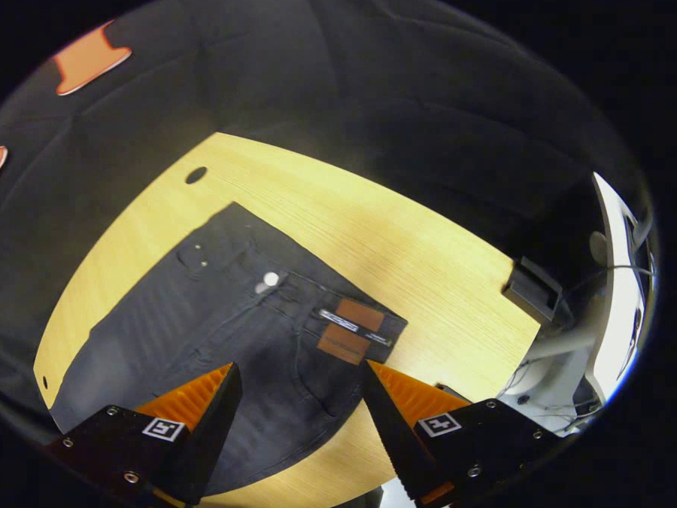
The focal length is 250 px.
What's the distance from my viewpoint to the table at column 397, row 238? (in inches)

11 in

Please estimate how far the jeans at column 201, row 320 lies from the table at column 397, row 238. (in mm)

262 mm

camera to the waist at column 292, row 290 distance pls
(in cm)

26 cm

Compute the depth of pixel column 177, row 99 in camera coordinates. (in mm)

332 mm

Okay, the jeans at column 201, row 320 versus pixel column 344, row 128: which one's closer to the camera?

the jeans at column 201, row 320

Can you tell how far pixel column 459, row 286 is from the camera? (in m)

0.25 m

